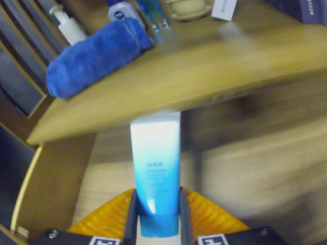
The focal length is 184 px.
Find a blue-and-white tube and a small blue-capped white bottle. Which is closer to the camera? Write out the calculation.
Blue-and-white tube: at (154, 164), depth: about 13.1 cm
Small blue-capped white bottle: at (121, 8), depth: about 31.5 cm
Comparison: 13.1 < 31.5
Closer: blue-and-white tube
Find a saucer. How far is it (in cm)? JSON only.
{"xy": [190, 17], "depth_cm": 29.4}
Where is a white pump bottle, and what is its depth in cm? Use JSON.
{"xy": [68, 26], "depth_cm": 31.7}
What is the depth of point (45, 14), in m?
0.279
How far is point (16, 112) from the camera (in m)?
0.213
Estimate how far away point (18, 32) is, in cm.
21.8
